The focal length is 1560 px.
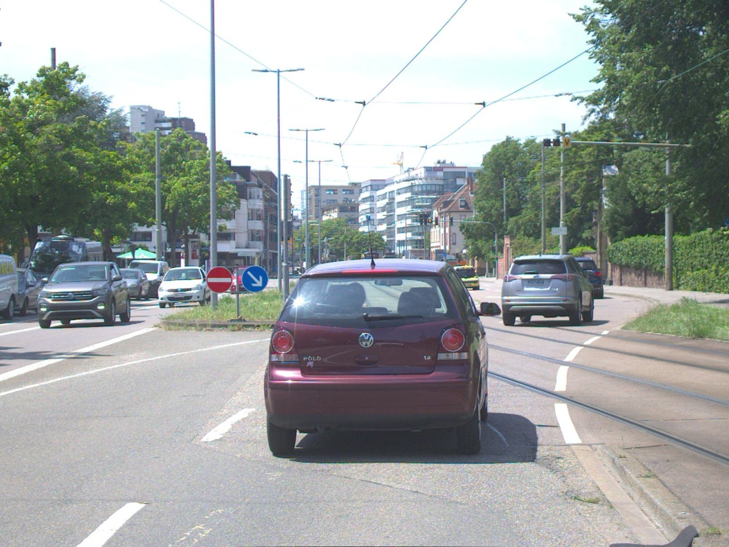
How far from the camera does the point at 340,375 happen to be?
1088 cm

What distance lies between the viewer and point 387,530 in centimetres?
862

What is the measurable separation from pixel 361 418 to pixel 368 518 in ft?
5.47

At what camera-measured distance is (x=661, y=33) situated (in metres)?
48.1

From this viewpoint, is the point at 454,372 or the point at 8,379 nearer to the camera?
the point at 454,372

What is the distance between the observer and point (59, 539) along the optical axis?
27.8ft

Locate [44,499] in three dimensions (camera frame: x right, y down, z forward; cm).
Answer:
(-202, 142, 986)

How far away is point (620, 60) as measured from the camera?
165ft

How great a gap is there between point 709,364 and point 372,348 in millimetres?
12152

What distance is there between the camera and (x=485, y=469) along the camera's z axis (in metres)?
11.1

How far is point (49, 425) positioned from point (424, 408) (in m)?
4.62

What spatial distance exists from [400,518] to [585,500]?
55.5 inches

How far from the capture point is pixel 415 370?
35.7 ft

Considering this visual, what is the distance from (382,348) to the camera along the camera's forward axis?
35.2ft

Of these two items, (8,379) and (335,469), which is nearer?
(335,469)

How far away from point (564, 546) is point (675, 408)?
7.25m

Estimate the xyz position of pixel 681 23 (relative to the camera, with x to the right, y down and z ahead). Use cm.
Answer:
(966, -756, 4755)

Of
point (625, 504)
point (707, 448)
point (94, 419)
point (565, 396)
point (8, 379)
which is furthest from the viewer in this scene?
point (8, 379)

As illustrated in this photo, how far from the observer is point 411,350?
10.8 m

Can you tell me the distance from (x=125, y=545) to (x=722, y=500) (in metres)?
3.54

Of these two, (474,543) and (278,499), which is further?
(278,499)

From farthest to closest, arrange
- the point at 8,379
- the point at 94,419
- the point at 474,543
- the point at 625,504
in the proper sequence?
1. the point at 8,379
2. the point at 94,419
3. the point at 625,504
4. the point at 474,543

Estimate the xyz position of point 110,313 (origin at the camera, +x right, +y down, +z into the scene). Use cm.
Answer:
(-604, 96, 3720)
